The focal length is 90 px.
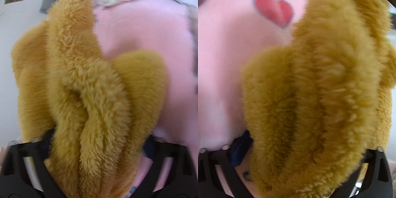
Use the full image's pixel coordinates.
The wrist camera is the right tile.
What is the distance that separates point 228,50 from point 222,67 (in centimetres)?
3.0

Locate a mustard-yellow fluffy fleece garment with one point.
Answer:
(316, 99)

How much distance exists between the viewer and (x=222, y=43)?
88 mm

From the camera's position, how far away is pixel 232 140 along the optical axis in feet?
0.366

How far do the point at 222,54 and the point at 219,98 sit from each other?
6.6 cm

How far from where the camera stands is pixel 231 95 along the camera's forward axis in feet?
0.365

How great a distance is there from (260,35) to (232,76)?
93 mm

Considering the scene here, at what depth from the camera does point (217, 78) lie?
92 mm

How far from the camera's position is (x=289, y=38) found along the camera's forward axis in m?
0.187

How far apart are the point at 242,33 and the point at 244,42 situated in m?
0.020

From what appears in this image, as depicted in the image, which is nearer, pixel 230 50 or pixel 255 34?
pixel 230 50

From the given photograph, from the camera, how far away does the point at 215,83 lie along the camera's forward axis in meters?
0.091

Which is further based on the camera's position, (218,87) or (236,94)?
(236,94)

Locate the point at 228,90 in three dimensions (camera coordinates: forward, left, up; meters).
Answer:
(0.107, 0.097, 0.013)

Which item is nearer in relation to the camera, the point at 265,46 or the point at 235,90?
the point at 235,90

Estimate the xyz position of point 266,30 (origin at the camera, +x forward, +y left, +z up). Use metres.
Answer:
(0.142, 0.058, 0.139)

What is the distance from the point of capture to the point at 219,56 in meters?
0.089

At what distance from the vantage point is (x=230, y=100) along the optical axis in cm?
11.0
